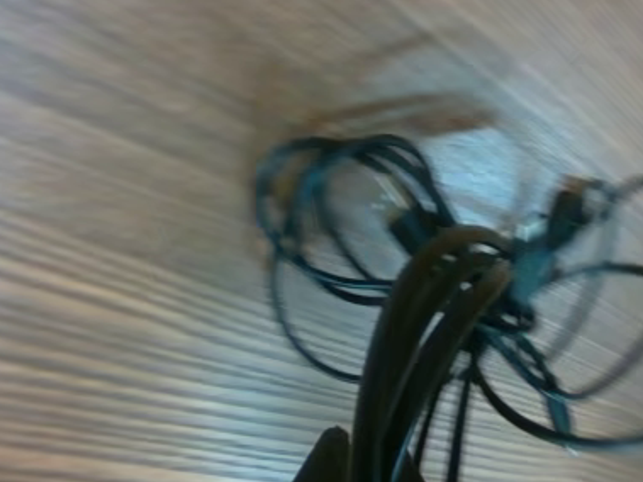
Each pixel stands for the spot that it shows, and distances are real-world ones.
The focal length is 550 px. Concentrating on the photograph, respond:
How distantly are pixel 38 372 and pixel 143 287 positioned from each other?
5.0 cm

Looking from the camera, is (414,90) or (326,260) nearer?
(414,90)

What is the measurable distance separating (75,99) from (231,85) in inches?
1.82

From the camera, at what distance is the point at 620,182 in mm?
267

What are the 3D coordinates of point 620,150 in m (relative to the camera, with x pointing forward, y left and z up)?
(0.257, -0.145, 0.044)

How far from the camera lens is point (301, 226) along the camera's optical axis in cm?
21.6

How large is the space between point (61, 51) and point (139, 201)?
50 millimetres

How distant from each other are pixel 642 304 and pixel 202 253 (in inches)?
10.80

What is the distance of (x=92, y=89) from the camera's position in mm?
170

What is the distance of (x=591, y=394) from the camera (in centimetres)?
35.6

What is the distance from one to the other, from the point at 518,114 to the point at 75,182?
170 mm

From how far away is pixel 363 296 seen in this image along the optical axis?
0.244 m

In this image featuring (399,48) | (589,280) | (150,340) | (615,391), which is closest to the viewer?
(399,48)

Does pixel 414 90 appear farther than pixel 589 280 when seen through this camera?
No

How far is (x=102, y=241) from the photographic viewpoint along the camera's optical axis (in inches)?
7.59

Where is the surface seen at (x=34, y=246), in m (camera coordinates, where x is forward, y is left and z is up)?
(0.186, 0.093, -0.002)

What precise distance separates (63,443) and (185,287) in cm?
8.4

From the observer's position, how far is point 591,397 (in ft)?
1.173

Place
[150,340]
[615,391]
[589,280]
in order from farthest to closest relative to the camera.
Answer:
[615,391] > [589,280] > [150,340]

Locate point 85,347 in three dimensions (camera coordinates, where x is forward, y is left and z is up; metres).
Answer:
(0.209, 0.087, -0.039)

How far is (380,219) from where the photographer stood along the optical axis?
22.8 cm

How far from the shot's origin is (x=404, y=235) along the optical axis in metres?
0.232

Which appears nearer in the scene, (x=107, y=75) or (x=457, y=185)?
(x=107, y=75)
